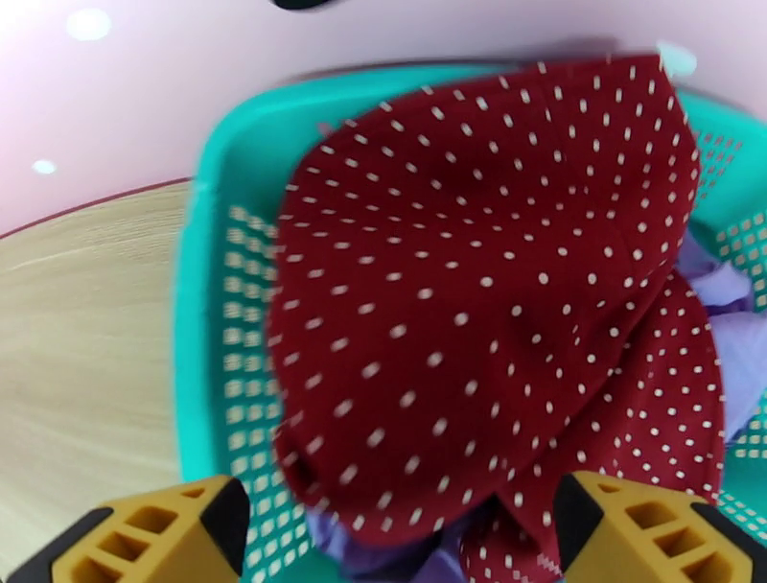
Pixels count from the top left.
Prompt: gripper has to go right for the basket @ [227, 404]?
Response: No.

Prompt: How would you describe where the red cloth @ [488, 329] is, relative to the fingers, on all three gripper axes?
Response: Right by 26 millimetres / up by 23 millimetres / forward by 45 millimetres.

